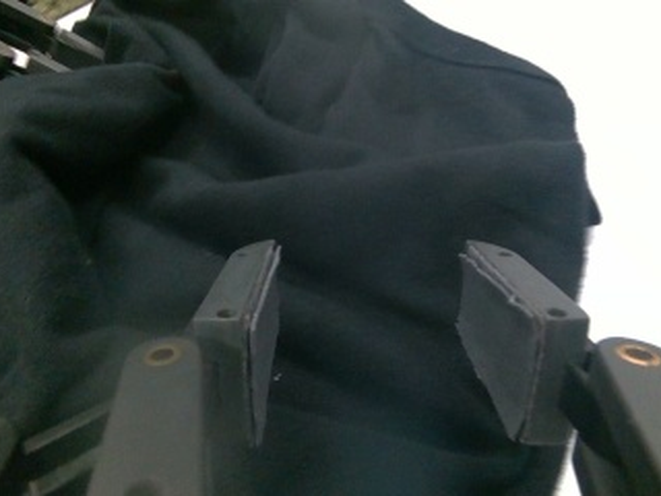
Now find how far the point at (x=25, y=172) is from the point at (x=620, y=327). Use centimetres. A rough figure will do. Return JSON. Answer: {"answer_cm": 21}
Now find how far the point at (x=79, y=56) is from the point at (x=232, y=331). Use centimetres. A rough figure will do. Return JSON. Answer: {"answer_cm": 23}
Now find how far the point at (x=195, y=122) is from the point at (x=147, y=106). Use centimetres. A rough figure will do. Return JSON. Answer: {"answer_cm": 2}
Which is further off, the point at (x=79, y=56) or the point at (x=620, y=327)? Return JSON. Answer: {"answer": "point at (x=79, y=56)"}
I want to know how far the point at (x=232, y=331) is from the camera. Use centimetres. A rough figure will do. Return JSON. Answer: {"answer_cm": 7}
